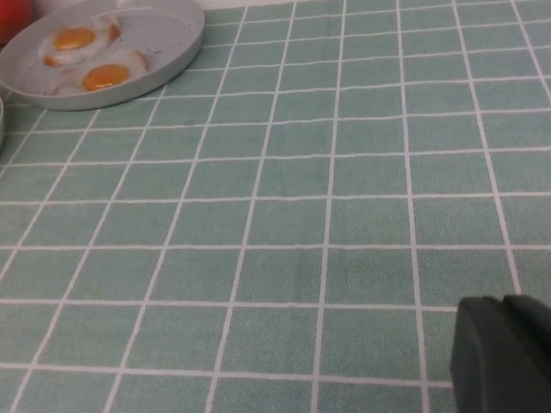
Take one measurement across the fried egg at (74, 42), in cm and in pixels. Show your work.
Physical size ≈ 7.9 cm
Edge pixels: (39, 53), (120, 30)
Apparent size = √((120 − 39)² + (53 − 30)²) = 84 px
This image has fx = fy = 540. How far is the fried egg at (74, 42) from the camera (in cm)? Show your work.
Distance = focal length × physical size / apparent size = 540 × 7.9 / 84 = 50.8 cm
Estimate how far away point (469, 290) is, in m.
0.273
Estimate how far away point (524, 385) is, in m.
0.085
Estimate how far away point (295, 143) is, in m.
0.378
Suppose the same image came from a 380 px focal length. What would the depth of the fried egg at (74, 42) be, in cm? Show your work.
Distance = focal length × physical size / apparent size = 380 × 7.9 / 84 = 35.7 cm
